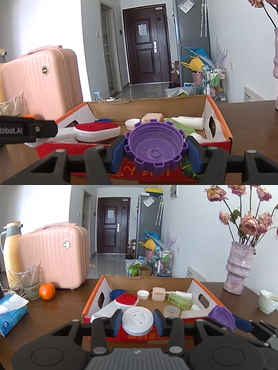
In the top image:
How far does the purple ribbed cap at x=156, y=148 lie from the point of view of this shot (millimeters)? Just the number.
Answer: 134
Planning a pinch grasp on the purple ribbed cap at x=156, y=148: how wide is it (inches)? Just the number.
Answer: 1.7
